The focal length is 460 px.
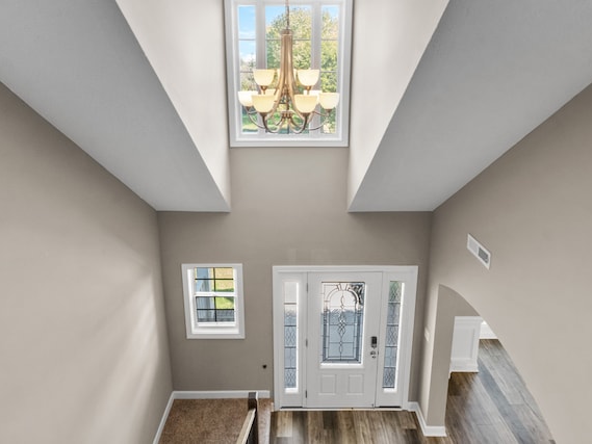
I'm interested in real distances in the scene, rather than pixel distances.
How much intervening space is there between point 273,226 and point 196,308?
4.83 ft

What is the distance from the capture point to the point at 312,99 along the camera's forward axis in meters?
2.94

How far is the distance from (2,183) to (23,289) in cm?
65

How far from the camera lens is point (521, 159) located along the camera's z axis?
3.30 m

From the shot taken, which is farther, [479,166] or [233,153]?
[233,153]

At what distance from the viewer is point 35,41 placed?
1987mm

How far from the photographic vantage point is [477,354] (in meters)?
6.78

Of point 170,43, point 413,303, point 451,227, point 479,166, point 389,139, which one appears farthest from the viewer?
point 413,303

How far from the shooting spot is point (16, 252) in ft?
8.59

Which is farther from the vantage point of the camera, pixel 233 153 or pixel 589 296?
pixel 233 153

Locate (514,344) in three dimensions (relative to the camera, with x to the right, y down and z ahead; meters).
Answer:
(1.63, 0.92, 3.48)

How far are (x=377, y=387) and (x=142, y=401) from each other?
9.55 feet

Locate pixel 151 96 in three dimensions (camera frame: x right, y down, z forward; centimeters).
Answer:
(-78, -68, 245)

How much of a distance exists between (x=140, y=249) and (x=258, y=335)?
6.07 feet

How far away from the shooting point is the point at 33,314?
9.17ft

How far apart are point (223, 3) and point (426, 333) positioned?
4228 millimetres

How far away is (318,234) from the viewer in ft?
17.1

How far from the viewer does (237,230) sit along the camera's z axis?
16.9 ft

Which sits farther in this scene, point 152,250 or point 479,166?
point 152,250

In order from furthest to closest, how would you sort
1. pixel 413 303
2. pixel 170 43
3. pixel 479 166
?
pixel 413 303
pixel 479 166
pixel 170 43

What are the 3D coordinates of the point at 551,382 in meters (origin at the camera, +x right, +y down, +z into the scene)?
(1.68, 1.06, 3.07)

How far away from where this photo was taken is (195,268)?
213 inches

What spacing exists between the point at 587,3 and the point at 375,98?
63.5 inches
